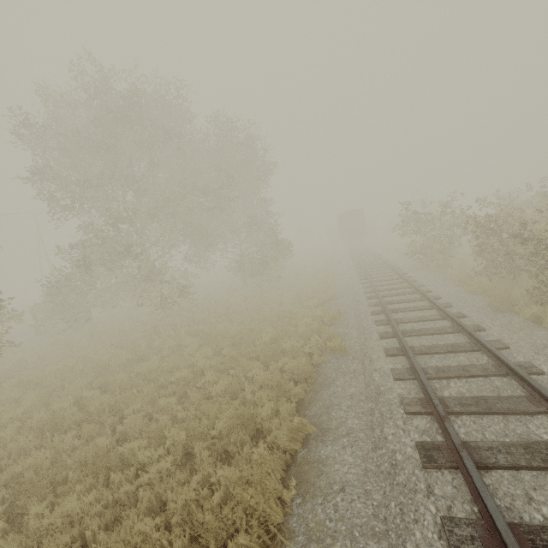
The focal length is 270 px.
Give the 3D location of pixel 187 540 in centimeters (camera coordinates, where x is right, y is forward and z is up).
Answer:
(-115, 362, -353)

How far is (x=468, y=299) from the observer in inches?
383

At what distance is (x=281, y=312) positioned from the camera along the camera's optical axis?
1316 cm

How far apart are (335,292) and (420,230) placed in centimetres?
638

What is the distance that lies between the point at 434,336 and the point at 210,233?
1469 centimetres

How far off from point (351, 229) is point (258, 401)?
3393 cm

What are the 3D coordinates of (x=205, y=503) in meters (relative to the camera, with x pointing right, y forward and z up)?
(-1.02, 4.06, -3.41)

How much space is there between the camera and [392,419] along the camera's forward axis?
4.49 metres

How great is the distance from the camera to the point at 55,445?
6191mm

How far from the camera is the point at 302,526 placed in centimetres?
336

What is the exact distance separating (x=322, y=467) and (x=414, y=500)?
4.23 feet

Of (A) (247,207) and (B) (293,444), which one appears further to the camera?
(A) (247,207)

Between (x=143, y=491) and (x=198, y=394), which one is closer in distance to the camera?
(x=143, y=491)

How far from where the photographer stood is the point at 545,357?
5.50 m

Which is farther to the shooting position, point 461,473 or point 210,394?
point 210,394

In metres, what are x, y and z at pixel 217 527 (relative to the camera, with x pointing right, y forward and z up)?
(-0.75, 3.61, -3.35)

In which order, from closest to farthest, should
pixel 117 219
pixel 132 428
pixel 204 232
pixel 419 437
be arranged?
pixel 419 437 < pixel 132 428 < pixel 117 219 < pixel 204 232

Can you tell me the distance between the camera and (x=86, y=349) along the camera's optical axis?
1324 centimetres

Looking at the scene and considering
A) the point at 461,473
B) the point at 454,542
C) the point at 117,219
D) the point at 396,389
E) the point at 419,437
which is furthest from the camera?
the point at 117,219

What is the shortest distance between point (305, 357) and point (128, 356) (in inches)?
244

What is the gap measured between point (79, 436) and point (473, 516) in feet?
26.9

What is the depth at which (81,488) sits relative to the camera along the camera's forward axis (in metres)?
4.79

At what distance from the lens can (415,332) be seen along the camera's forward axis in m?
7.38
